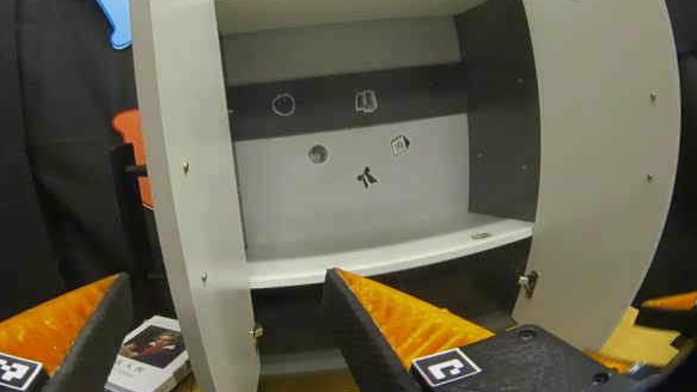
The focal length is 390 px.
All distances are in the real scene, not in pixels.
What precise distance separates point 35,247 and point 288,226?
61.6cm

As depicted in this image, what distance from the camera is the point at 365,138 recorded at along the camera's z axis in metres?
0.713

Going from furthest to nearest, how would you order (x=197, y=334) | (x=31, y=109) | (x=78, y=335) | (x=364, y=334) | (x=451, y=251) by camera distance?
(x=31, y=109), (x=451, y=251), (x=197, y=334), (x=364, y=334), (x=78, y=335)

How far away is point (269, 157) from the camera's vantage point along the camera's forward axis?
0.674m

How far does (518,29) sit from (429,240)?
1.316 ft

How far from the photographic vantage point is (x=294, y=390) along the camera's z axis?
2.085 feet

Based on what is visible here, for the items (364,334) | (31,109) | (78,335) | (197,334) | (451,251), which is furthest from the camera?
(31,109)

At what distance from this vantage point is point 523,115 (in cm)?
56.9

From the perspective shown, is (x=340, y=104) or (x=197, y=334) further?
(x=340, y=104)

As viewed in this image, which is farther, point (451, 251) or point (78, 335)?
point (451, 251)

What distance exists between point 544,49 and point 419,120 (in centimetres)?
31.4

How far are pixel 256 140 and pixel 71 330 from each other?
60.0 cm

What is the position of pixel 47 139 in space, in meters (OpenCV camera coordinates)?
(-0.711, -0.122, 0.696)

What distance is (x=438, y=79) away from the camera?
0.727m

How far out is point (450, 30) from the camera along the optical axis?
0.711 m

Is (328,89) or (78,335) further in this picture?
(328,89)

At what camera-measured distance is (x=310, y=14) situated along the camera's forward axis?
1.755 feet

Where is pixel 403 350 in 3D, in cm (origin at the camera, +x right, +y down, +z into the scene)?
(1.9, 5.3, 10.6)

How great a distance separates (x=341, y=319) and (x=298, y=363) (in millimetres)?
486

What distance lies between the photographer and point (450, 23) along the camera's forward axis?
708mm

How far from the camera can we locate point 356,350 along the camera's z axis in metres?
0.123

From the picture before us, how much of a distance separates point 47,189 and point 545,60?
1.075 metres

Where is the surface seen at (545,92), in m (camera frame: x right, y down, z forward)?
(0.303, -0.146, 0.496)
